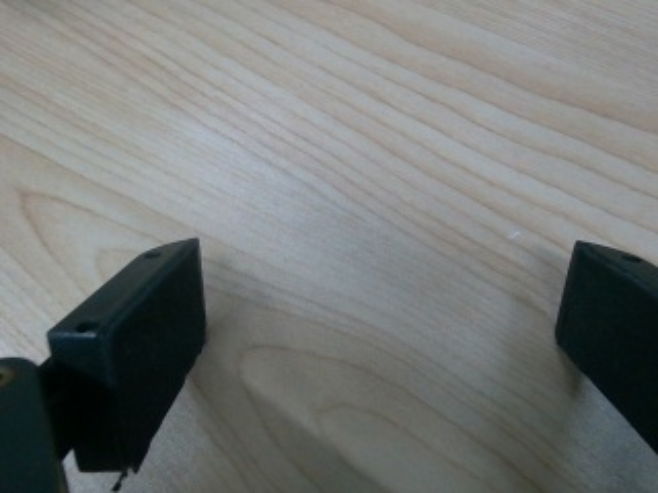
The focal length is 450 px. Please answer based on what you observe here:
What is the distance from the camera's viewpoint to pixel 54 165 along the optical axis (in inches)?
4.95

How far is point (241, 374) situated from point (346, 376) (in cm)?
2.3

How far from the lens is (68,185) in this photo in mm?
122

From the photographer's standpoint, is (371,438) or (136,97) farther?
(136,97)

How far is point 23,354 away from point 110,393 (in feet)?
0.184

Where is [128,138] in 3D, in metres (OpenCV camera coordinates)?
(-0.058, -0.031, 0.129)

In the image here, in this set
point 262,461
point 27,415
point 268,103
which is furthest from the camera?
point 268,103

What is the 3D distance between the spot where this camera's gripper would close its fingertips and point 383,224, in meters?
0.015

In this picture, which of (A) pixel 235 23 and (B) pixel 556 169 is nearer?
(B) pixel 556 169

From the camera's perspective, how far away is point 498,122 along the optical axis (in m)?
0.129

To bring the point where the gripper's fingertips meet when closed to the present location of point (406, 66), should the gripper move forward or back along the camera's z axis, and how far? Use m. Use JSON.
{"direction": "forward", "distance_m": 0.028}

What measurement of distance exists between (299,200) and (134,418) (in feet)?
0.222

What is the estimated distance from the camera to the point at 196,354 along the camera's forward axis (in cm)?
9.7

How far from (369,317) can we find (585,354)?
4.4 centimetres

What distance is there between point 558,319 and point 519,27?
103 millimetres

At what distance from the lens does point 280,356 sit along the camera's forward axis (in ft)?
0.327

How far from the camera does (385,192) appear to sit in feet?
0.389

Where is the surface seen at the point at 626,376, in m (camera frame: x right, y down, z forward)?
(0.049, 0.021, 0.072)

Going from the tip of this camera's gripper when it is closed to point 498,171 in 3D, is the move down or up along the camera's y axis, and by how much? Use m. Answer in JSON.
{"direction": "up", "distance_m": 0.029}

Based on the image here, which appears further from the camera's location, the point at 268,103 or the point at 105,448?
the point at 268,103

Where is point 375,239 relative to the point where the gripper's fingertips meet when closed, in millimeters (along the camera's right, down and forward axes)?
(1, -10, 0)

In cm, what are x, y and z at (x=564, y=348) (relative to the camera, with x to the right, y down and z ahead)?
(5.2, 2.3, 9.7)

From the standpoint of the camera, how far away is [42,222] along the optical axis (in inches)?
4.61

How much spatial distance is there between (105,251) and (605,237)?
12.6 centimetres

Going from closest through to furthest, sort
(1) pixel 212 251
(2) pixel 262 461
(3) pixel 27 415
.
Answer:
(3) pixel 27 415 → (2) pixel 262 461 → (1) pixel 212 251

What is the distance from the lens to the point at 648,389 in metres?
0.067

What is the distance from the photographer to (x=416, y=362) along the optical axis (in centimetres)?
9.8
